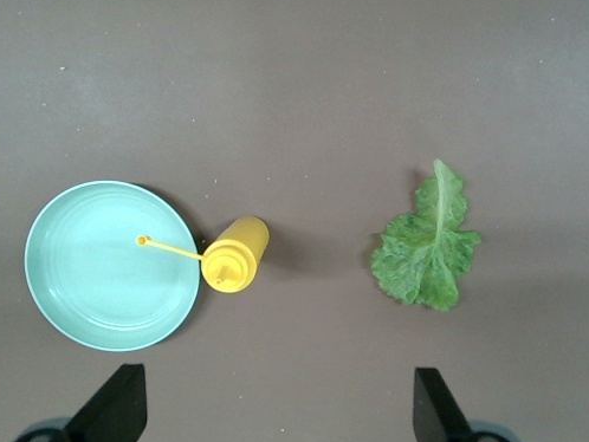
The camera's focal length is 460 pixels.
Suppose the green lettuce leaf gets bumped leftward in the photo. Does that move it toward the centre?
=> yes
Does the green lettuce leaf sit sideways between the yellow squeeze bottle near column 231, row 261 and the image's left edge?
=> no
